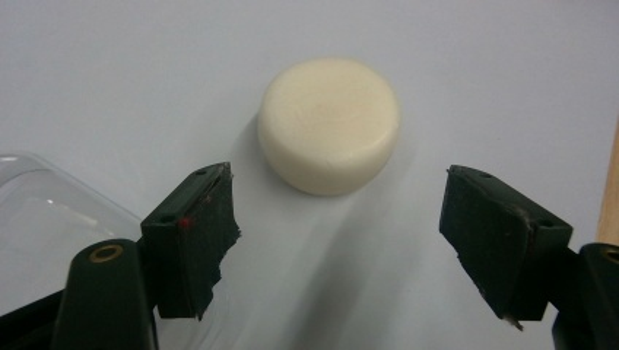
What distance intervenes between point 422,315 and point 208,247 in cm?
10.7

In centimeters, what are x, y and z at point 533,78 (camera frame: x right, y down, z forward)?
(14.0, -6.1, 19.6)

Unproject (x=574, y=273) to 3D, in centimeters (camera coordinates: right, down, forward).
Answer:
(5.4, 2.0, 6.4)

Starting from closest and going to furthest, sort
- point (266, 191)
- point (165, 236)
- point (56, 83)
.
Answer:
point (165, 236) → point (266, 191) → point (56, 83)

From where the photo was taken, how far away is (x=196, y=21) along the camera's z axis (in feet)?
0.68

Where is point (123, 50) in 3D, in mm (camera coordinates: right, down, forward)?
(-116, -78, 196)

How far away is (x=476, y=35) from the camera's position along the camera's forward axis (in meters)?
0.21

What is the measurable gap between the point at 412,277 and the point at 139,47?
0.21 meters

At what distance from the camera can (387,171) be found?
0.552 ft

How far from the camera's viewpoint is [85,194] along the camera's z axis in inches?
6.24

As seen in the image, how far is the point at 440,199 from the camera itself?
0.534 ft

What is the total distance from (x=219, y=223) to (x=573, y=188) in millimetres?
183

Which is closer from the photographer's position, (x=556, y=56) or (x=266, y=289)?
(x=266, y=289)

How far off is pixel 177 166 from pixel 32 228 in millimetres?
72

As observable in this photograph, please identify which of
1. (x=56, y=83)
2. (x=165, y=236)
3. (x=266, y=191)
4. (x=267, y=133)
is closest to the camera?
(x=165, y=236)

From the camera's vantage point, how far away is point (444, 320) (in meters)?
0.14

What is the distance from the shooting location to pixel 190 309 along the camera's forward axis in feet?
0.23

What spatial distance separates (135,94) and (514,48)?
0.24m

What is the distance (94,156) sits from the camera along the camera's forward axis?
167mm

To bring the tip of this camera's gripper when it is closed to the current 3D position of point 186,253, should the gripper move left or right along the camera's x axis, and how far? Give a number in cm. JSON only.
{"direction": "left", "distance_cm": 3.6}

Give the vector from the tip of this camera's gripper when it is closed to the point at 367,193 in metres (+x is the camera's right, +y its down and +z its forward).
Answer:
(0.020, 0.002, 0.049)

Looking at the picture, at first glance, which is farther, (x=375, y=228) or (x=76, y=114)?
(x=76, y=114)

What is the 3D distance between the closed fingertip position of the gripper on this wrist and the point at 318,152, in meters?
0.03

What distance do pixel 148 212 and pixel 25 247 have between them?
56 mm

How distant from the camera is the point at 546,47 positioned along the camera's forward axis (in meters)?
0.21

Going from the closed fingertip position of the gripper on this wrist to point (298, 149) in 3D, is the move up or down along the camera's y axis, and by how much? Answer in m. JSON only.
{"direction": "up", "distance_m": 0.018}

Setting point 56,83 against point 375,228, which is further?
point 56,83
